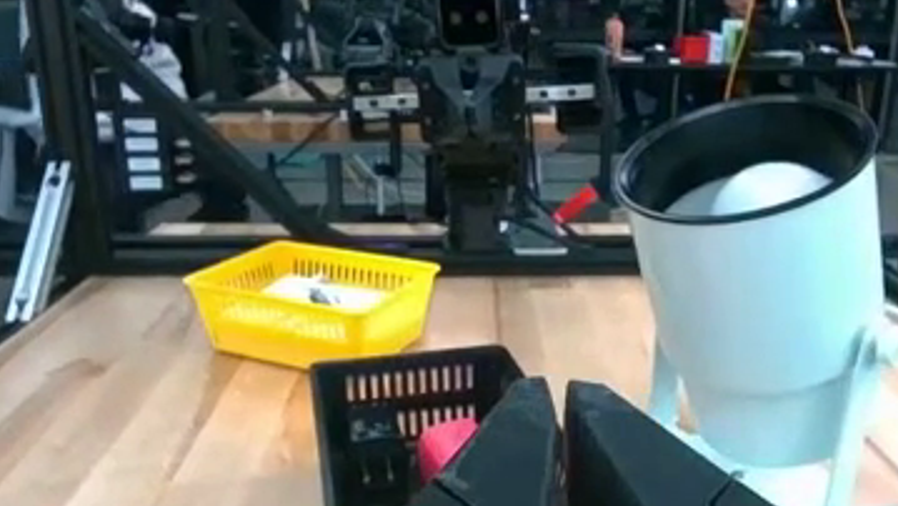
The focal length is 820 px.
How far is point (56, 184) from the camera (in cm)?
69.6
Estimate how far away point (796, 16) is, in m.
3.802
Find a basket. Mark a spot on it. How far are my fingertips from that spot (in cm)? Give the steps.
Where the fingertips would meet: at (576, 429), depth ≈ 10.9 cm
Basket: at (263, 326), depth ≈ 56.1 cm
Forward = object depth - fingertip depth = 56.1 - 10.9 = 45.2 cm
Right of the fingertips ≈ -17.1 cm
Down from the fingertips ≈ 0.7 cm
Total distance = √(forward² + right² + down²) = √(45.2² + (-17.1)² + 0.7²) = 48.3 cm
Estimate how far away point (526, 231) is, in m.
0.790
